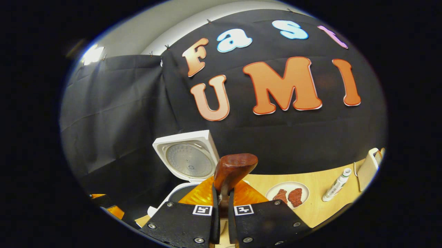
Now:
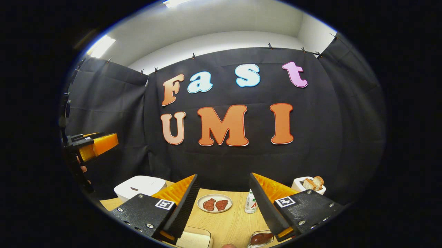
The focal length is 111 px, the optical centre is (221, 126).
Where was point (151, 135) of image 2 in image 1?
[183, 117]
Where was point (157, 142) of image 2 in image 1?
[192, 123]
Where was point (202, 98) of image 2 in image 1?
[243, 55]
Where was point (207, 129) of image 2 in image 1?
[263, 91]
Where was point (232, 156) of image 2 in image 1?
[301, 125]
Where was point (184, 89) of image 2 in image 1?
[213, 51]
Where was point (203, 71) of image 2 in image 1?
[231, 29]
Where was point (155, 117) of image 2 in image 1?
[183, 94]
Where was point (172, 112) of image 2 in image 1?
[205, 79]
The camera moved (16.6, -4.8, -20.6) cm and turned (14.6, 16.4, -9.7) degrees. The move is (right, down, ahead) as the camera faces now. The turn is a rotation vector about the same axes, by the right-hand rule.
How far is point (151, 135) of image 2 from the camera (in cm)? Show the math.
Match in image 1: (183, 117)
Lens distortion: too large to triangulate
Depth ≈ 85.6 cm
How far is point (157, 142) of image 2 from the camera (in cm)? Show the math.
Match in image 1: (192, 123)
Lens distortion: too large to triangulate
Depth ≈ 85.1 cm
